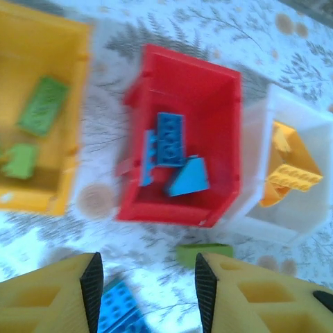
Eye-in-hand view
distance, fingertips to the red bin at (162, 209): 20.1 cm
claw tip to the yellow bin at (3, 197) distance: 19.6 cm
